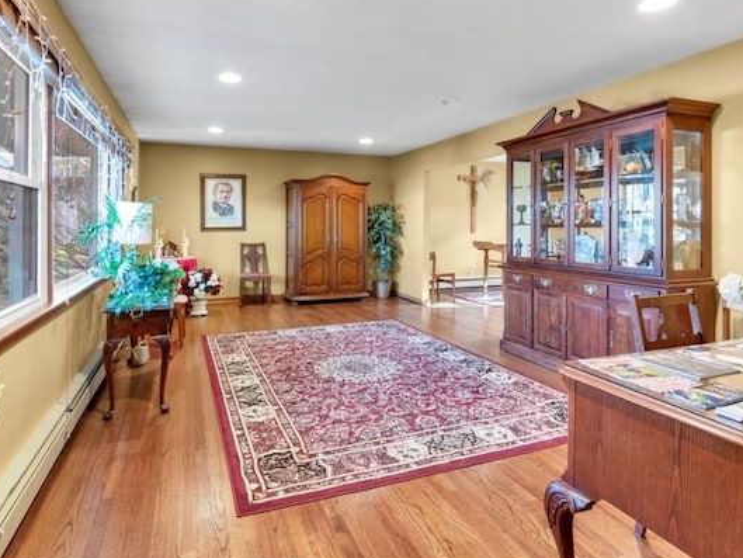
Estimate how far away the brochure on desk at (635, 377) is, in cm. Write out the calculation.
Edge pixels: (572, 363), (698, 383)
True span ≈ 37.1 cm
Span in pixels = √((698 − 572)² + (383 − 363)²) = 128 px
Focal length ≈ 480 px
Depth = focal length × true span / span in pixels = 480 × 37.1 / 128 = 139.1 cm
